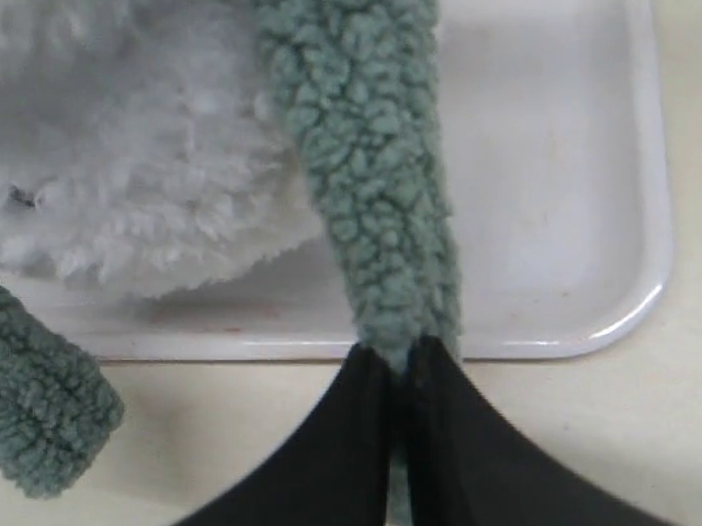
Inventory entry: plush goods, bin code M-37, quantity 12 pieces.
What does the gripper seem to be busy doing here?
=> Gripping a fuzzy green item at the tray's edge.
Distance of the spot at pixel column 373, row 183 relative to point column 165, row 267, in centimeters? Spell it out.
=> Six centimetres.
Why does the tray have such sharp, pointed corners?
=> The visible corner is actually rounded.
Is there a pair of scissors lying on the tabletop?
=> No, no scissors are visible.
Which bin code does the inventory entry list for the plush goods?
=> The plush goods are listed under bin code M-37.
